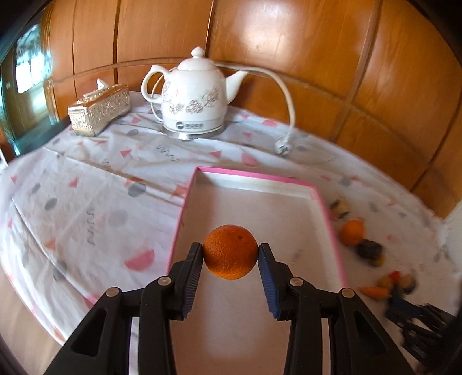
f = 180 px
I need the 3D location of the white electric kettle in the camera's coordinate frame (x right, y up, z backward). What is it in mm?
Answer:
-62, 200, -290
